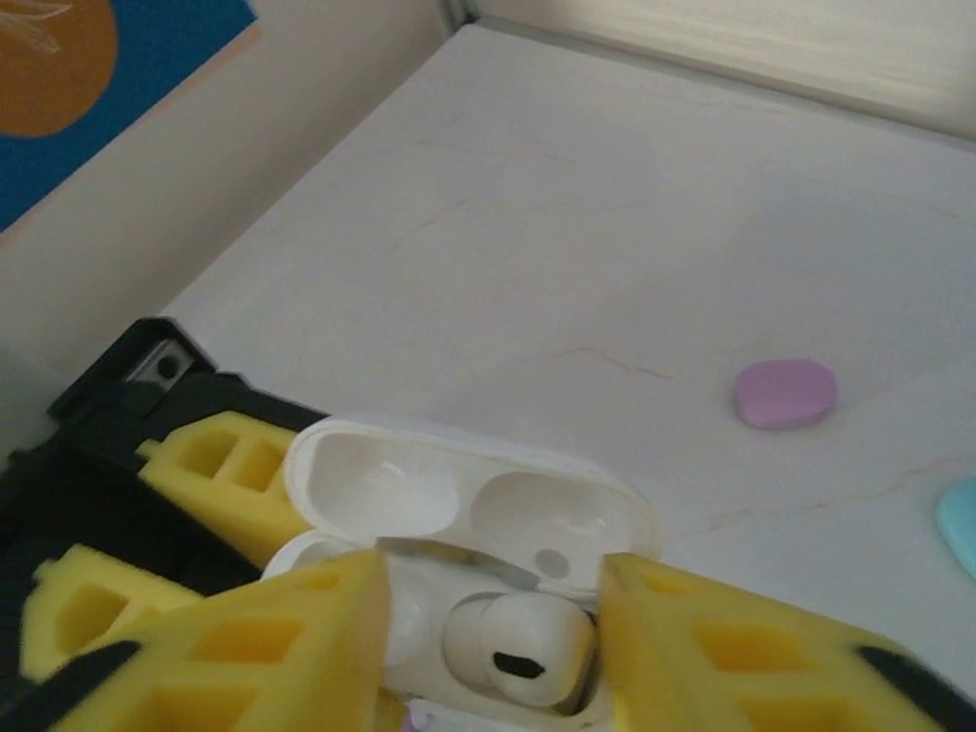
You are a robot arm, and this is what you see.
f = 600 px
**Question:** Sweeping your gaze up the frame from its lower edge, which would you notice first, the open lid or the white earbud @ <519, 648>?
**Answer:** The white earbud

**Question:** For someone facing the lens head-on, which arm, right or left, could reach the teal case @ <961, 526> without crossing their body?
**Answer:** Left

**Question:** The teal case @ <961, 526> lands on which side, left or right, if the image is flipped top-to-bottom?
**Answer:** Right

